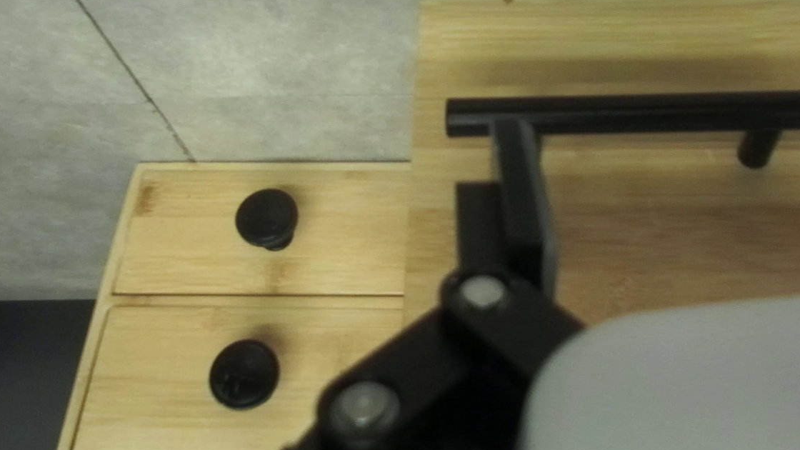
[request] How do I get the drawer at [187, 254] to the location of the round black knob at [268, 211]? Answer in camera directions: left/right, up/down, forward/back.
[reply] right: 4.5 cm, up: 2.4 cm, back: 1.2 cm
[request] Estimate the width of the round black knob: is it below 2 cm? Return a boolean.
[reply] false
